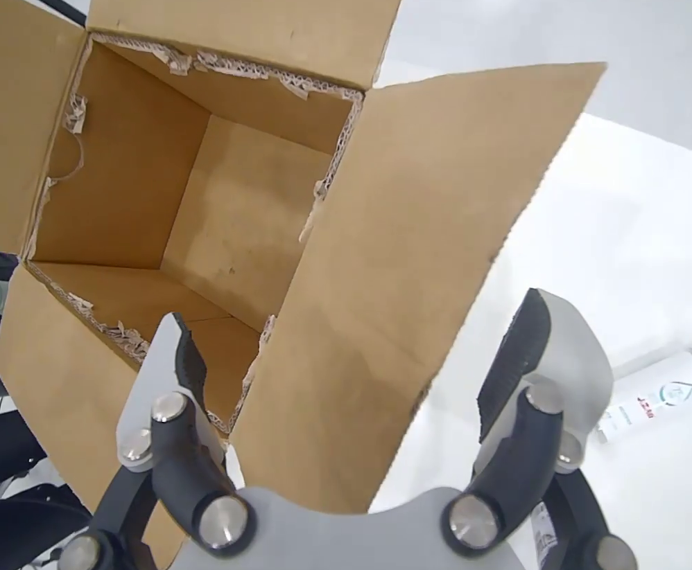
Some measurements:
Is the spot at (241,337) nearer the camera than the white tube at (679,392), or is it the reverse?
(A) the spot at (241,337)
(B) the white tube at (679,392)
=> (B)
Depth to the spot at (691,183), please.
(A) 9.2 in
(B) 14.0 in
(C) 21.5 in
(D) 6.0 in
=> (A)
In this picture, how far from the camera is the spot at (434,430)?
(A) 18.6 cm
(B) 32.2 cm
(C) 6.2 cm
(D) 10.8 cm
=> (B)
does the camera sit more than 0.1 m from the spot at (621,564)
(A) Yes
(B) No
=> (B)
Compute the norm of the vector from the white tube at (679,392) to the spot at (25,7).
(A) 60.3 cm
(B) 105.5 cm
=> (A)
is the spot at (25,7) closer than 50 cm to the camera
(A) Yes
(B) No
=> (A)
